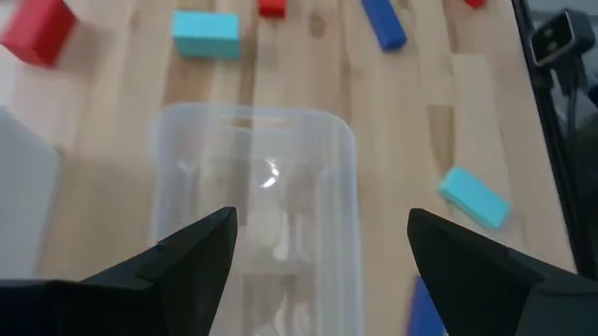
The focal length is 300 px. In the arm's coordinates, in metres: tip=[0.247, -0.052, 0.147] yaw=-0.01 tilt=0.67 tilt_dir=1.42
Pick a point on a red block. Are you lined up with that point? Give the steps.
Red block: pixel (40, 26)
Where the gripper would land if lowered straight down: (292, 250)
Offset right in the picture ≈ -0.230 m
Offset up in the picture ≈ 0.190 m
Picture right, in the arm's axes = (cos(yaw), sin(yaw)) = (cos(-0.01), sin(-0.01)) = (1.000, -0.010)
Picture up, in the arm's axes = (-sin(yaw), cos(yaw)) = (0.010, 1.000)
Move = offset right × picture right + offset up × picture up = -0.230 × (1.000, -0.010) + 0.190 × (0.010, 1.000) = (-0.228, 0.192) m
New position = tip + move = (0.247, -0.052) + (-0.228, 0.192) = (0.019, 0.140) m
Length of the move = √((-0.228)² + 0.192²) = 0.298 m
Lined up (within 0.02 m)? 0.298 ≥ 0.02, so no
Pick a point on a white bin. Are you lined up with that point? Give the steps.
White bin: pixel (260, 160)
Where the gripper would land if lowered straight down: (292, 250)
Offset right in the picture ≈ -0.032 m
Offset up in the picture ≈ 0.083 m
Picture right, in the arm's axes = (cos(yaw), sin(yaw)) = (cos(-0.01), sin(-0.01)) = (1.000, -0.010)
Picture up, in the arm's axes = (-sin(yaw), cos(yaw)) = (0.010, 1.000)
Move = offset right × picture right + offset up × picture up = -0.032 × (1.000, -0.010) + 0.083 × (0.010, 1.000) = (-0.031, 0.083) m
New position = tip + move = (0.247, -0.052) + (-0.031, 0.083) = (0.216, 0.031) m
Length of the move = √((-0.031)² + 0.083²) = 0.089 m
Lined up (within 0.02 m)? 0.089 ≥ 0.02, so no
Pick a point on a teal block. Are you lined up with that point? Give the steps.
Teal block: pixel (462, 188)
Where the gripper would land if lowered straight down: (292, 250)
Offset right in the picture ≈ 0.165 m
Offset up in the picture ≈ 0.060 m
Picture right, in the arm's axes = (cos(yaw), sin(yaw)) = (cos(-0.01), sin(-0.01)) = (1.000, -0.010)
Picture up, in the arm's axes = (-sin(yaw), cos(yaw)) = (0.010, 1.000)
Move = offset right × picture right + offset up × picture up = 0.165 × (1.000, -0.010) + 0.060 × (0.010, 1.000) = (0.166, 0.058) m
New position = tip + move = (0.247, -0.052) + (0.166, 0.058) = (0.413, 0.006) m
Length of the move = √(0.166² + 0.058²) = 0.176 m
Lined up (within 0.02 m)? 0.176 ≥ 0.02, so no
